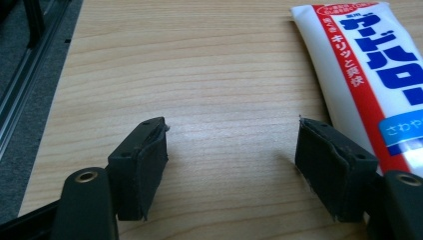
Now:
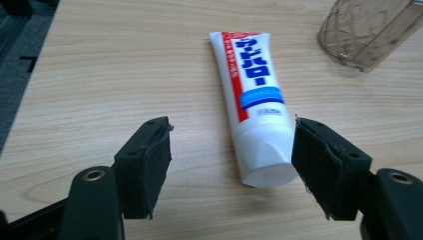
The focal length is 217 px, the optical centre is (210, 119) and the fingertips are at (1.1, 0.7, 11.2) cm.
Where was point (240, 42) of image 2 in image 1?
[349, 20]
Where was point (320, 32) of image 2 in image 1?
out of view
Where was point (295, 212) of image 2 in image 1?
out of view
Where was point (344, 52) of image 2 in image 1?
out of view
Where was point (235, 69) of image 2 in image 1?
[357, 71]
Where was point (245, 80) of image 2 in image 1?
[385, 93]
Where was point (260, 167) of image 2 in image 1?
out of view
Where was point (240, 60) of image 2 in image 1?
[360, 53]
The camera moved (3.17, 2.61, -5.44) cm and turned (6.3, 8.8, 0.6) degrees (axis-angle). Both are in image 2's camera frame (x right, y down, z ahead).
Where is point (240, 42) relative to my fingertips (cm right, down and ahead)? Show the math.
In image 1: (349, 20)
Lens distortion: small
Without the rotation = (349, 20) rotated by (-6.3, -8.8, -0.6) degrees = (301, 53)
Parallax in x = 301 - 240 = 61 px
Pixels from centre = 301 - 210 = 91 px
Depth = (focal length * move right - pixels from centre * move ahead) / parallax = (217 * 3.17 - 91 * (-5.44)) / 61 = (687.89 - (-495.04)) / 61 = 1182.93 / 61 = 19.4 cm
Right of the camera = (x - centre x) * depth / focal length = (240 - 210) * 19.4 / 217 = 2.7 cm
Down from the camera = (y - centre y) * depth / focal length = (42 - 119) * 19.4 / 217 = -6.9 cm
Offset = (right, down, depth) - fingertips = (2.7, -6.9, 19.4) - (1.1, 0.7, 11.2) = (1.6, -7.6, 8.2) cm
Between the fingers? no
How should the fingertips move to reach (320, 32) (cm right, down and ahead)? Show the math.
In image 1: out of view, so can't triangulate
Estimated depth ~ 25.1 cm
Right of the camera ~ 12.9 cm
Down from the camera ~ -10.2 cm
Offset = (right, down, depth) - fingertips = (12.9, -10.2, 25.1) - (1.1, 0.7, 11.2) = (11.8, -10.9, 13.9) cm
Between the fingers? no
